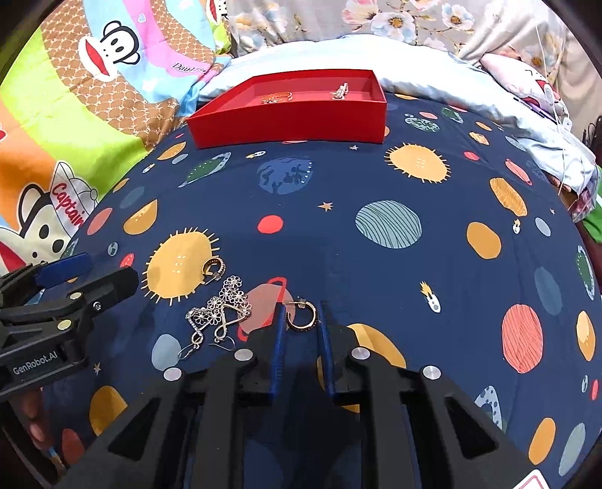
Question: Estimate how far the spot at pixel (283, 232) lies from the spot at pixel (356, 395) in the physical scene.
Answer: 12.4 cm

Question: Estimate how far the spot at pixel (363, 234) lies from the spot at pixel (445, 342) in the physical scene.
Answer: 9.0 cm

Question: Estimate how far the spot at pixel (203, 383) lies from the spot at pixel (303, 113) in the physical scene.
Answer: 24.5 cm

Question: From this vantage point, how far off is the spot at pixel (445, 342)?
Answer: 10.6 cm

Question: What depth would a depth sensor at the camera report for the spot at pixel (203, 383)?
Answer: 6.3 cm

